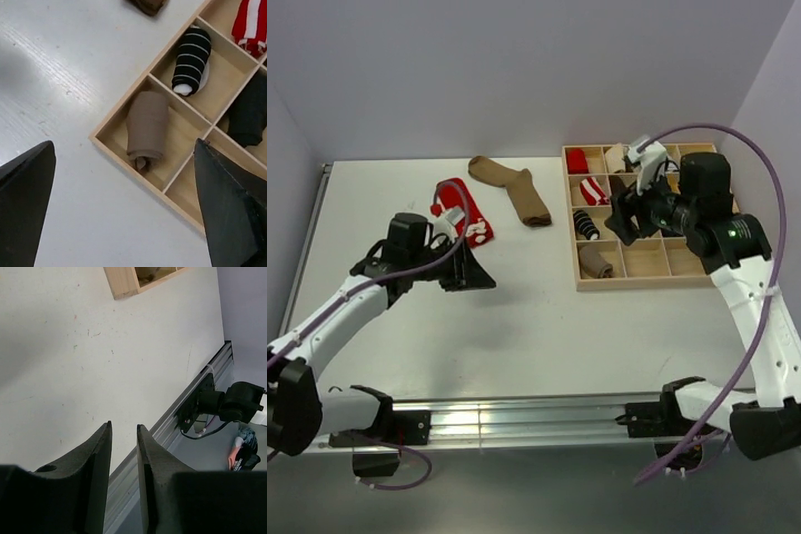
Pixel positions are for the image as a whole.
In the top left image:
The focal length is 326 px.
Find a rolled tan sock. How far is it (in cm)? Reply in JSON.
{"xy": [148, 128], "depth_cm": 40.8}
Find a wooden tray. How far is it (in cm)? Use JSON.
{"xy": [136, 168], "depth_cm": 42.3}
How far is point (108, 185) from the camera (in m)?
0.444
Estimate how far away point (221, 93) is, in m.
0.473
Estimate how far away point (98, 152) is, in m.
0.452
